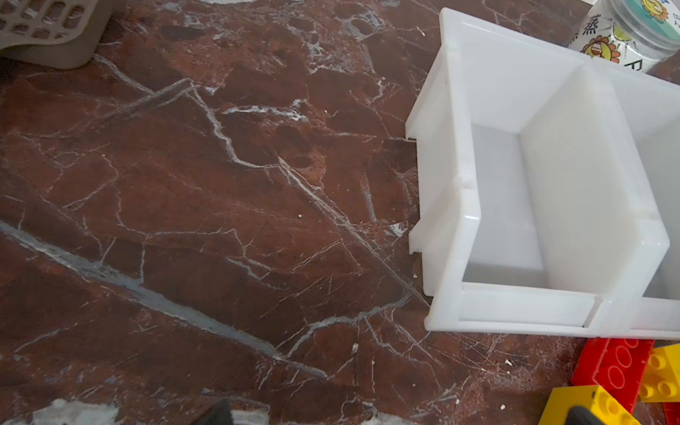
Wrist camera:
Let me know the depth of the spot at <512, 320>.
It's 7.1 inches away.
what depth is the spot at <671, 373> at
About 7.3 inches.
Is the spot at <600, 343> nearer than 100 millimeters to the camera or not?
no
